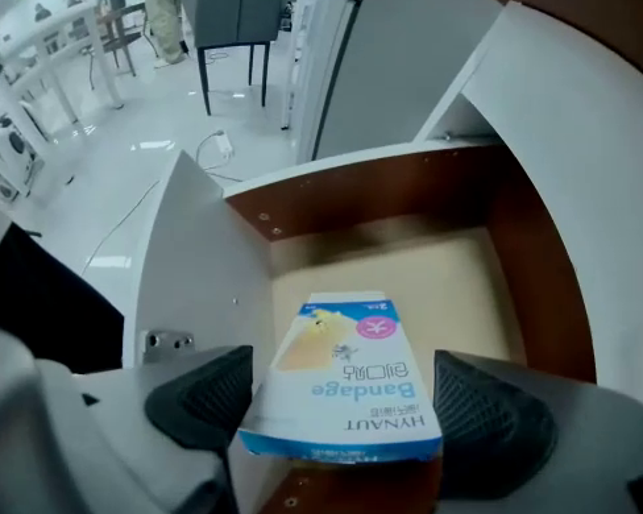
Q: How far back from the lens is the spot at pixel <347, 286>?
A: about 8.7 inches
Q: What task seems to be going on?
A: moving a small carton at an open drawer
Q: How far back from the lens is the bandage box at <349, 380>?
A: about 2.9 inches
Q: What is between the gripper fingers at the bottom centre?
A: a HYNAUT bandage box
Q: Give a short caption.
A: A two-fingered gripper is positioned around a box above an open drawer in a white-floored room.
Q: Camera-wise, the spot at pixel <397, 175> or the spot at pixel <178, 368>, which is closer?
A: the spot at pixel <178, 368>
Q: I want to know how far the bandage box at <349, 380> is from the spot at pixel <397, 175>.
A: about 6.5 inches
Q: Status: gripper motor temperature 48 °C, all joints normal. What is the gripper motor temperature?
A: 48 °C
